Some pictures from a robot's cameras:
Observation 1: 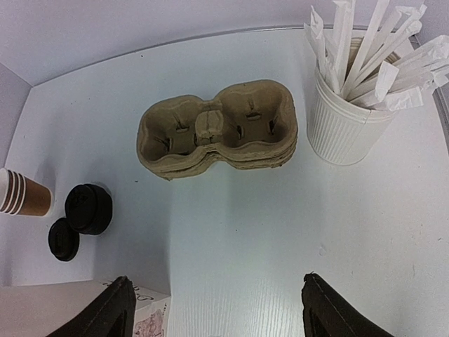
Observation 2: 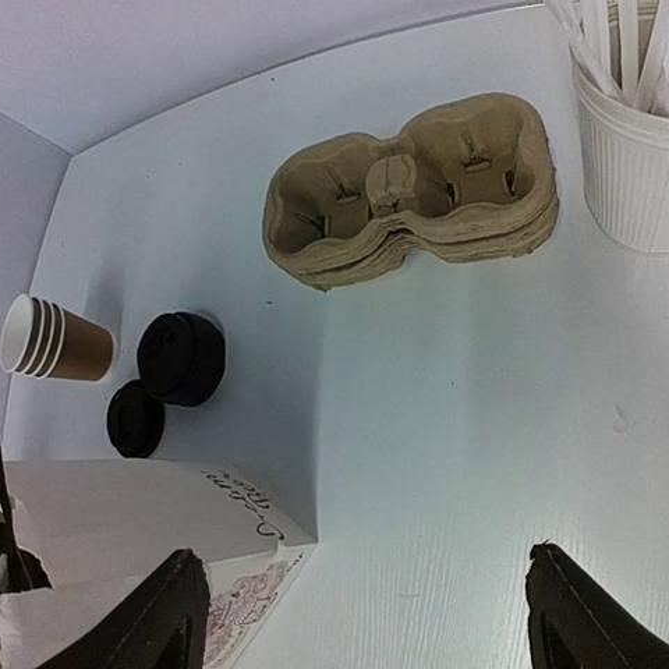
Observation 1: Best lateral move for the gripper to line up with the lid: left.
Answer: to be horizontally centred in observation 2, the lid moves right.
